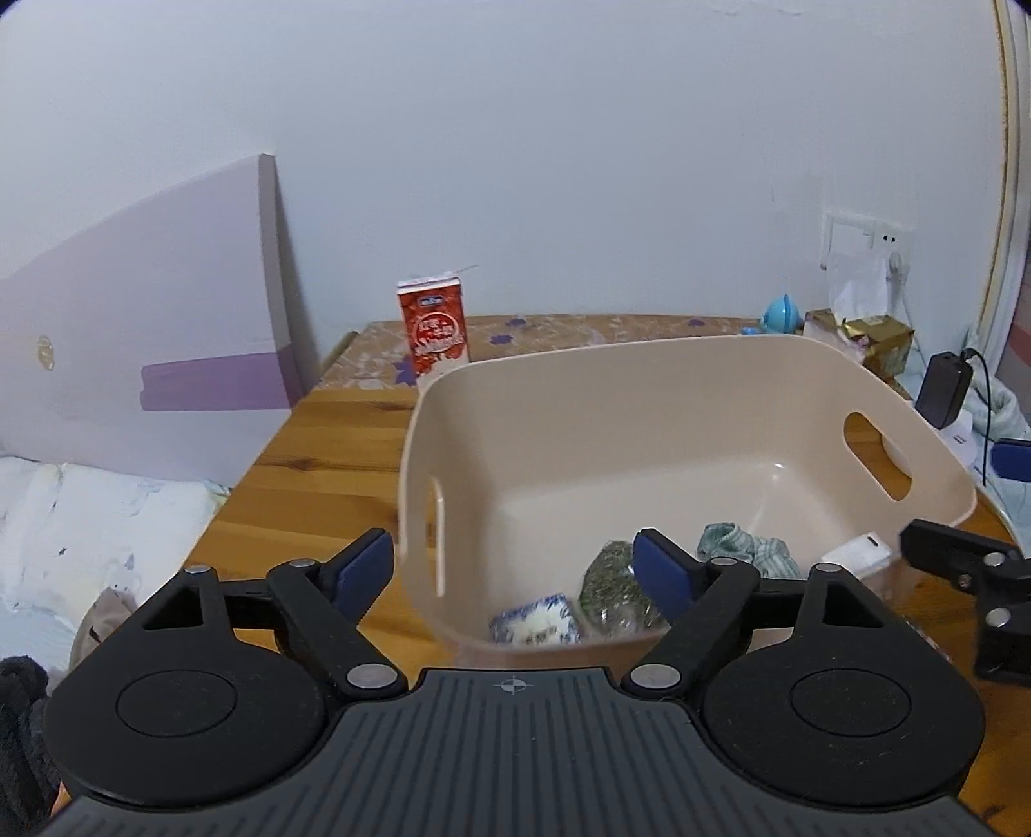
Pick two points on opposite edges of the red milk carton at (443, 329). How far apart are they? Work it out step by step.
Real size ≈ 5.4 cm
Edges: (407, 338), (465, 325)
Apparent size = √((465 - 407)² + (338 - 325)²) = 59 px
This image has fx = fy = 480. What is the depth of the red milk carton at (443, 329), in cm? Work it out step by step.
Depth = focal length × real size / apparent size = 480 × 5.4 / 59 = 43.9 cm
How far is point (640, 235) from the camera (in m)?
0.591
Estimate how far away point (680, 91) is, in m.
0.472
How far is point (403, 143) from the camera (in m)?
0.549
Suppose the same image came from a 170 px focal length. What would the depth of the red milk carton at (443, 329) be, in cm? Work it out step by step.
Depth = focal length × real size / apparent size = 170 × 5.4 / 59 = 15.6 cm
